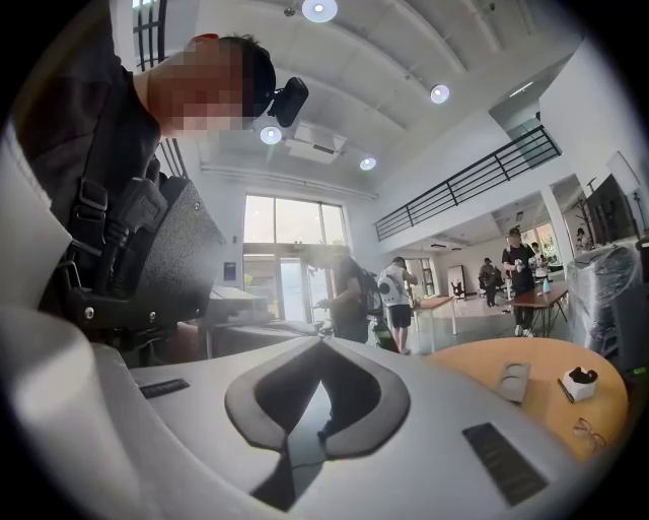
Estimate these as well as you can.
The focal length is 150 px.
Need depth of the spot at pixel [447, 177] from the camera. Answer: 3.74 m
what depth is the spot at pixel [327, 233] at Answer: 6.08 m
Estimate the camera's range to the spot at pixel [413, 180]. Answer: 4.88 m
